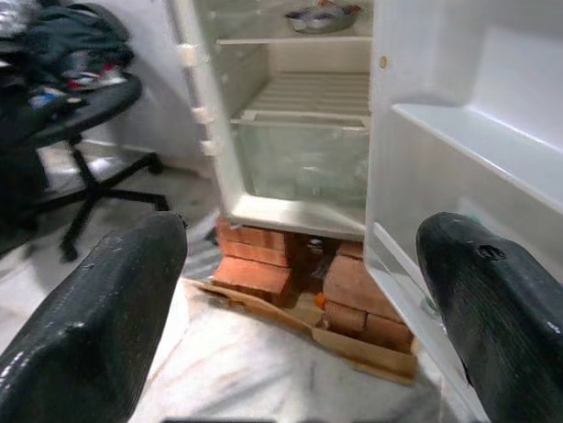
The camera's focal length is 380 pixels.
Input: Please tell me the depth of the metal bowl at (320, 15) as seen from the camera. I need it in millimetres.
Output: The metal bowl at (320, 15) sits about 715 mm away.
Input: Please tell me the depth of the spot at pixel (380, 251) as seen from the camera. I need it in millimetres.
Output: The spot at pixel (380, 251) sits about 673 mm away.
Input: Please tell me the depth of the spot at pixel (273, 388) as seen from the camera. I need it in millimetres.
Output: The spot at pixel (273, 388) sits about 854 mm away.
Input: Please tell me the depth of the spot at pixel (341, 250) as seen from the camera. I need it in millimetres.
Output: The spot at pixel (341, 250) sits about 898 mm away.
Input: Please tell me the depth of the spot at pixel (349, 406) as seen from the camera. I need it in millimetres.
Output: The spot at pixel (349, 406) sits about 814 mm away.
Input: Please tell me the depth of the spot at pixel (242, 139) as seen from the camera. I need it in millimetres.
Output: The spot at pixel (242, 139) sits about 920 mm away.
